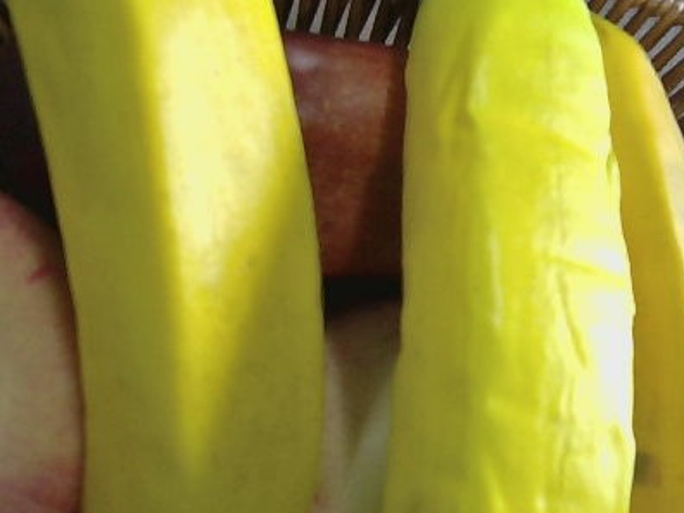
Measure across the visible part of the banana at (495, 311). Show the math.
Physical size ≈ 3.4 cm
Opposite edges: (403, 301), (631, 326)
Size in pixels = √((631 − 403)² + (326 − 301)²) = 229 px
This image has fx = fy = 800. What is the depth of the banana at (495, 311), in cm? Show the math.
Depth = focal length × physical size / size in pixels = 800 × 3.4 / 229 = 11.9 cm
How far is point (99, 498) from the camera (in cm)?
12.6
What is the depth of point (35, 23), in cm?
11.3
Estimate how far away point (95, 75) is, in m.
0.111
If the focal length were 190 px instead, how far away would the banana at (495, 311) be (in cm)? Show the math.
Depth = focal length × physical size / size in pixels = 190 × 3.4 / 229 = 2.8 cm
